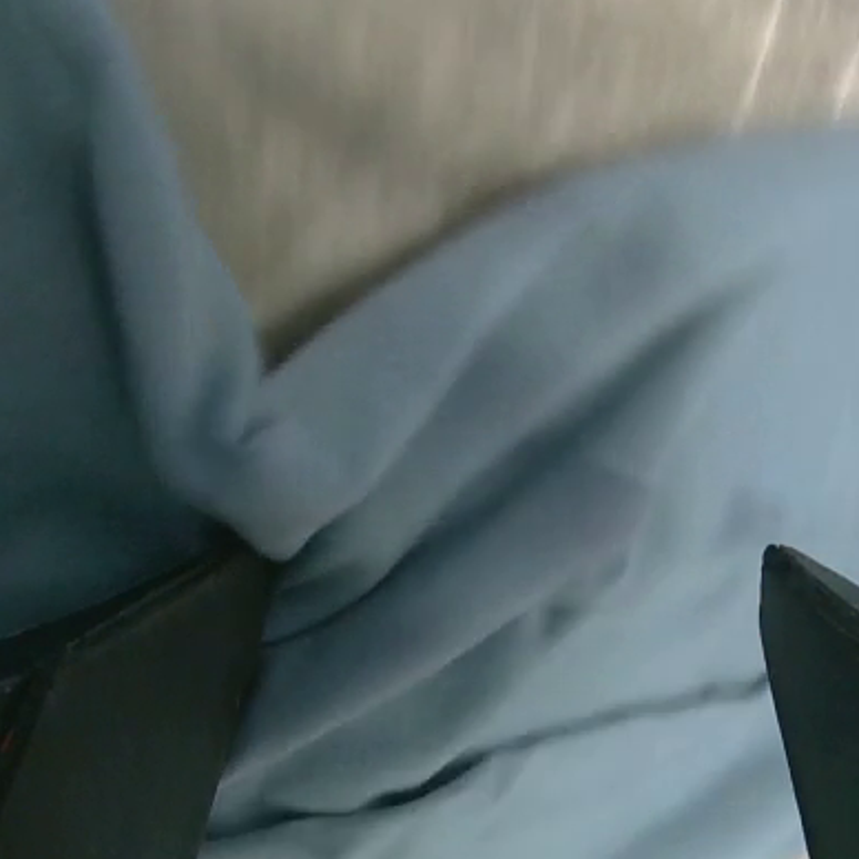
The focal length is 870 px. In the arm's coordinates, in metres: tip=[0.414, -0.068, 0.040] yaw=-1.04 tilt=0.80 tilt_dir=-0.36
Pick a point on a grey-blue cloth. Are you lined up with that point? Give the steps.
Grey-blue cloth: at (523, 474)
Spot straight below the gripper: (443, 516)
Error right in the image ≈ 0.020 m
Error up in the image ≈ 0.002 m
Image right, in the arm's axes = (cos(yaw), sin(yaw)) = (cos(-1.04), sin(-1.04)) = (0.506, -0.862)
Image up, in the arm's axes = (-sin(yaw), cos(yaw)) = (0.862, 0.506)
Move = error right × image right + error up × image up = 0.020 × (0.506, -0.862) + 0.002 × (0.862, 0.506) = (0.012, -0.016) m
New position = tip + move = (0.414, -0.068) + (0.012, -0.016) = (0.426, -0.084) m
Length of the move = √(0.012² + (-0.016)²) = 0.02000 m
Lined up (within 0.02 m)? 0.02000 ≥ 0.02, so no
